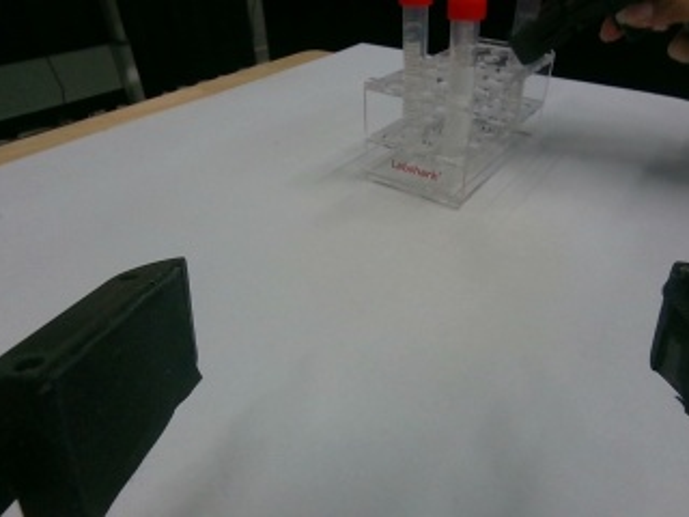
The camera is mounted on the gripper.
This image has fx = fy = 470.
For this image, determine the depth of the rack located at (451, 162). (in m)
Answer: 0.306 m
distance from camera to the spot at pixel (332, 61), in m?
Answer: 0.615 m
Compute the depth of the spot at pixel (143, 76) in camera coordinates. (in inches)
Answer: 87.0 in
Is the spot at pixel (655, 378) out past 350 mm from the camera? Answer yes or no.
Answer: no
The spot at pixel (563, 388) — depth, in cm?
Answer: 19.4 cm
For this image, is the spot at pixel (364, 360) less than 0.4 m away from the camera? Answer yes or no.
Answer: yes
